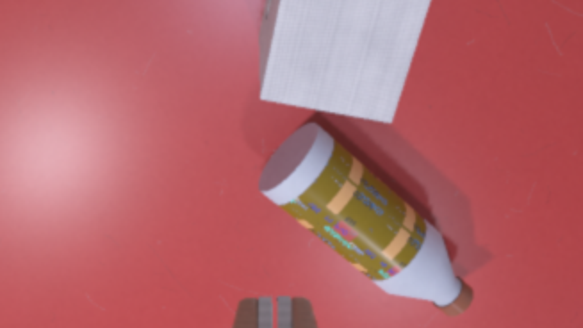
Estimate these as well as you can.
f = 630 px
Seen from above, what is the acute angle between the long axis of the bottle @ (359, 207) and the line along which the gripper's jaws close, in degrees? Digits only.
44
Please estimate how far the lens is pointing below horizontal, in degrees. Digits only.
65
